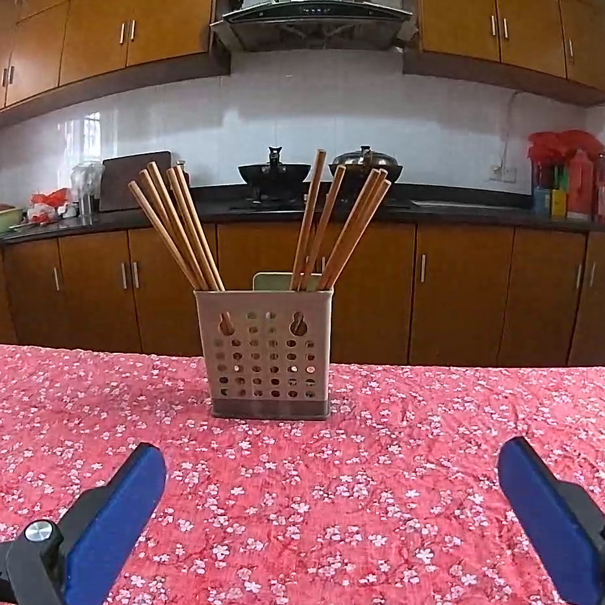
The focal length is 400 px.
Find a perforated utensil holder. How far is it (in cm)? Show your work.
Location: (270, 368)
Endpoints: (204, 355), (329, 355)
Size in pixels = 329 - 204 = 125 px
Actual size ≈ 12.6 cm
Depth = focal length * actual size / size in pixels = 400 * 12.6 / 125 = 40.3 cm
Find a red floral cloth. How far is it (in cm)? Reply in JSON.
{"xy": [346, 582], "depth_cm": 22.8}
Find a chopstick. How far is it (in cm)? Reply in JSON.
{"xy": [306, 230], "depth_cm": 33.7}
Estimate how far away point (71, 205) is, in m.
1.810
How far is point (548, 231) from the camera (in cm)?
146.0
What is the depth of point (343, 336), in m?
1.611
